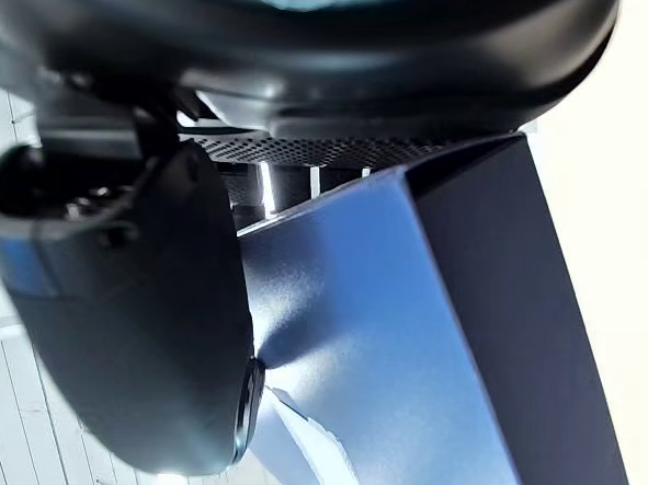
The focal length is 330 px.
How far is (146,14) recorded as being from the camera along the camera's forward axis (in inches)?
1.54

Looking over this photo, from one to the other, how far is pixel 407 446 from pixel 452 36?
0.071m

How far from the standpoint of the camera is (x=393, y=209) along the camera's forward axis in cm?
4.5

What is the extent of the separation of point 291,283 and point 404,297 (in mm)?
26

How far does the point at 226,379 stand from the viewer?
6.7 cm

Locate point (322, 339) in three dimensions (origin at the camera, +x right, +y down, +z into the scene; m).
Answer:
(0.000, 0.020, 0.068)

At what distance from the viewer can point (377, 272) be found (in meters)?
0.052

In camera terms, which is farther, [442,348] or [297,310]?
[297,310]

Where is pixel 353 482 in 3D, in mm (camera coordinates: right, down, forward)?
(8, 63, 87)

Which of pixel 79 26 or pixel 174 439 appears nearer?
pixel 79 26

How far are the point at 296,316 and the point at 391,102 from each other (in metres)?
0.046

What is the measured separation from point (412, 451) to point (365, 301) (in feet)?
0.111

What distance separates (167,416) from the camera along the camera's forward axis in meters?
0.061

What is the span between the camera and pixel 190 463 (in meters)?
0.071

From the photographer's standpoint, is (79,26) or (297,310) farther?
(297,310)

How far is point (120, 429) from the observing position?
0.062 meters

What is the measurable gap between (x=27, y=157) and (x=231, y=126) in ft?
0.097

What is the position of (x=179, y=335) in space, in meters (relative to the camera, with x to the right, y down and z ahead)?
(-0.024, 0.015, 0.055)

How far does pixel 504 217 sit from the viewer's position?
0.054 m

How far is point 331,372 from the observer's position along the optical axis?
2.79 inches

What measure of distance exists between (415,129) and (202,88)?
0.118 ft
